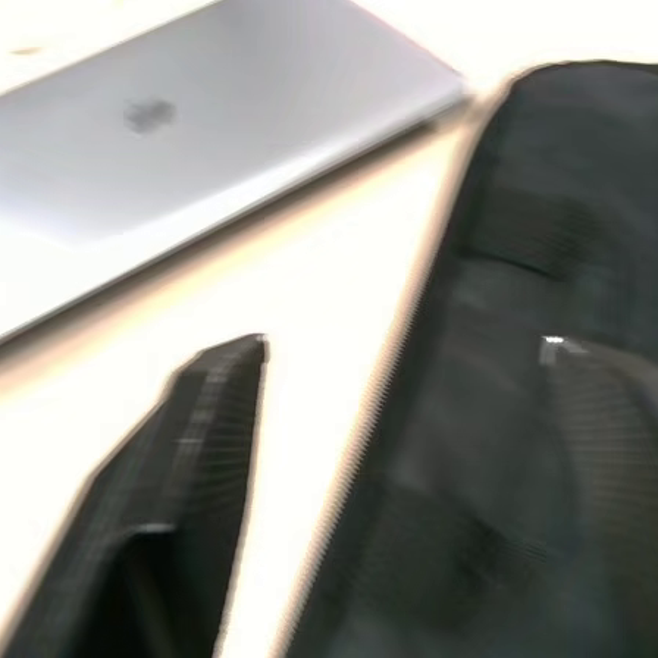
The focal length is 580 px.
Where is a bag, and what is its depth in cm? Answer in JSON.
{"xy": [190, 456], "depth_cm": 6.6}
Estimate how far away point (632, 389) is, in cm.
7.6
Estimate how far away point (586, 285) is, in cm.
20.7
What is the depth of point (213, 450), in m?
0.070
